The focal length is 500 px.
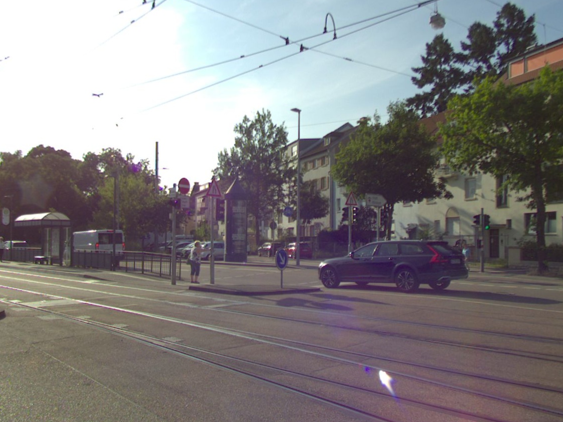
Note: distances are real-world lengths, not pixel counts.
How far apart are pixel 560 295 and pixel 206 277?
13.5 meters

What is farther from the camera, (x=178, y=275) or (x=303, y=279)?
(x=178, y=275)

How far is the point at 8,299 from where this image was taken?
12.3m

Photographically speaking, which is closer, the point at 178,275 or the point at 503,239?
the point at 178,275

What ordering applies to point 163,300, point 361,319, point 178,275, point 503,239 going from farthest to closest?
point 503,239 → point 178,275 → point 163,300 → point 361,319

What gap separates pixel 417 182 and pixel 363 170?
535 cm

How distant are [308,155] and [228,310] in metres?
57.9

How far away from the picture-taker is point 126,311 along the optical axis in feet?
33.8

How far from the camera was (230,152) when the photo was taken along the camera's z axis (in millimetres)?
60429

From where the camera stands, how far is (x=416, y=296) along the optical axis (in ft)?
44.8

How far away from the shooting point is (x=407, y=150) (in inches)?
1363

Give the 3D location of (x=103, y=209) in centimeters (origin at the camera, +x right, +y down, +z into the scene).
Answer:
(-1709, -17, 4609)

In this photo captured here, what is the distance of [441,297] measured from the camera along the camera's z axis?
1335 cm

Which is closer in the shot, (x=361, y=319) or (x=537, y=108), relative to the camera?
(x=361, y=319)

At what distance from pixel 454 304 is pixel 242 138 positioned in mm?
51027

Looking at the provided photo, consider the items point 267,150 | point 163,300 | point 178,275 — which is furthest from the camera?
point 267,150

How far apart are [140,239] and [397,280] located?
122 feet

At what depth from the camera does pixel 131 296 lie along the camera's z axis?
13.4 m

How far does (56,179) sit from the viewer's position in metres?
53.6

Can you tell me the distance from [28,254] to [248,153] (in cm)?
3156

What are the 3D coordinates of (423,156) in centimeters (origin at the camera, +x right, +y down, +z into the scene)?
(954, -363, 3606)

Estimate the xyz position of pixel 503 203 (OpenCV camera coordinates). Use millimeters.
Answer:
(16651, -512, 40623)

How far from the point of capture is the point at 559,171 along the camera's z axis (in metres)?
27.2
